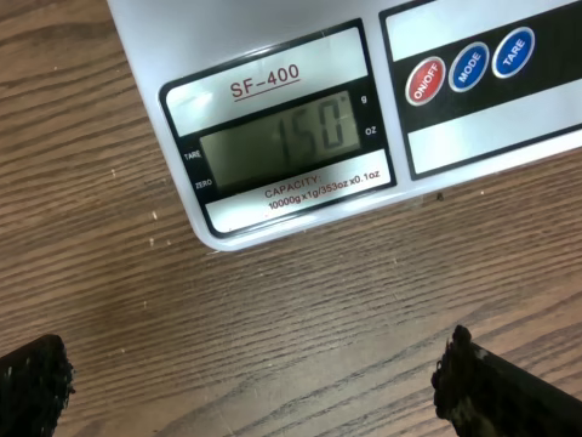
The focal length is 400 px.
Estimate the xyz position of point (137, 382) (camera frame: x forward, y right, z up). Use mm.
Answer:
(168, -68, -72)

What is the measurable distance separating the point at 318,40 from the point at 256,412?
152 mm

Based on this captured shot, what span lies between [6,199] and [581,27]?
21.3 centimetres

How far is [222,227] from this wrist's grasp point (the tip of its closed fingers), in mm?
58

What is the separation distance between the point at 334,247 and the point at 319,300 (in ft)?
0.08

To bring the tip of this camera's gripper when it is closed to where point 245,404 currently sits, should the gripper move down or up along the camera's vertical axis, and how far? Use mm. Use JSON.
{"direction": "down", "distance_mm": 49}

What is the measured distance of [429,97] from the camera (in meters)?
0.13

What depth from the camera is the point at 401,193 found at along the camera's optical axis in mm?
143

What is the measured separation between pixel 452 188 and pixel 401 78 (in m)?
0.05

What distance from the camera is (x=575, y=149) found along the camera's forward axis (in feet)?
0.52

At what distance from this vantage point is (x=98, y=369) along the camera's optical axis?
16.6 centimetres

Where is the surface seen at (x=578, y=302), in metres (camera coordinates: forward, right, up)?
(0.171, 0.120, -0.035)

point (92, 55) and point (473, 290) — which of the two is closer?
point (92, 55)

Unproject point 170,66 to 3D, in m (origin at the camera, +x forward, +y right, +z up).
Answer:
(0.122, -0.038, 0.048)

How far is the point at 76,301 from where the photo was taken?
159mm

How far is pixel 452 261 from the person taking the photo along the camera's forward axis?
16.5 centimetres

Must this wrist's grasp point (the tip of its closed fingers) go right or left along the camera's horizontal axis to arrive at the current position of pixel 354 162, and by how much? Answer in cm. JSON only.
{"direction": "right", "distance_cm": 3.0}

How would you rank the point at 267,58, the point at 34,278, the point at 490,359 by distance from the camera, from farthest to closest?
the point at 34,278 > the point at 267,58 > the point at 490,359

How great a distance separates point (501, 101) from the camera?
0.14 meters

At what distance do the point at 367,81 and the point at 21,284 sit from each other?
15.8 cm

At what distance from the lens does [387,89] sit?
131 millimetres

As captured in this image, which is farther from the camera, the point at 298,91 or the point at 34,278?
the point at 34,278

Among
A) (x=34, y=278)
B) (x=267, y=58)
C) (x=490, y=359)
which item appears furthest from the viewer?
(x=34, y=278)

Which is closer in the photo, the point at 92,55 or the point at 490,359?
the point at 490,359

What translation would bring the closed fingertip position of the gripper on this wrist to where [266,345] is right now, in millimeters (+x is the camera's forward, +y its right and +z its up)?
(73, -3, -20)

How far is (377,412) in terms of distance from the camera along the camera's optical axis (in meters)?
0.18

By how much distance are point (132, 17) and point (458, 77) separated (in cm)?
10.6
